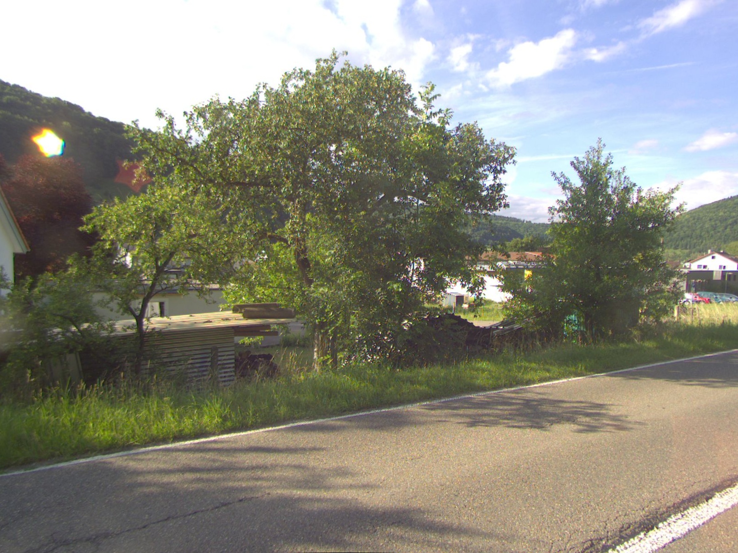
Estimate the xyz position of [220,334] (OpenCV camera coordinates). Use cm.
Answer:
(-267, 101, 804)

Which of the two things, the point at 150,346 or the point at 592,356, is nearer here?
the point at 150,346

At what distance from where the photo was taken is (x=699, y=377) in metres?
7.30

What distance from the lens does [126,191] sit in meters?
5.39

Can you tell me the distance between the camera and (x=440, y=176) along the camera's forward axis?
9.15m

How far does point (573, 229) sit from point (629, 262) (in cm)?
238

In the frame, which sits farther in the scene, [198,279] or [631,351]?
[631,351]

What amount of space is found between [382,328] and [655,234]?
8157mm

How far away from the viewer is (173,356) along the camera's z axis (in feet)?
25.2

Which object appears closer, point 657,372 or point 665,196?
point 657,372

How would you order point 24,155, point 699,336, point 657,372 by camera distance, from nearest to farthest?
point 657,372 < point 699,336 < point 24,155

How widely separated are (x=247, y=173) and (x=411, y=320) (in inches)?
194

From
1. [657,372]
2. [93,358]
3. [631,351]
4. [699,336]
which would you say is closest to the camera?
[93,358]

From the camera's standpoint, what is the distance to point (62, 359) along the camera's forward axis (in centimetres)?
658

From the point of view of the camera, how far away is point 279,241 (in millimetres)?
12652

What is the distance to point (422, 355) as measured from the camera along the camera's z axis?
8.63m

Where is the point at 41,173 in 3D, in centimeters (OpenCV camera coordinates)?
(-2020, -611, 2713)

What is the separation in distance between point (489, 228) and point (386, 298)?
6442 mm

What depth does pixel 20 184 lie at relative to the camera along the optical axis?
25.1 meters

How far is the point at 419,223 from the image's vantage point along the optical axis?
9.08 meters

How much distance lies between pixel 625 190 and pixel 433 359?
800 cm

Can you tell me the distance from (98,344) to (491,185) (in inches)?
370

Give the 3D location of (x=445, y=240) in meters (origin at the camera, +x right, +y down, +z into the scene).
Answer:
(1.38, -0.63, 8.28)
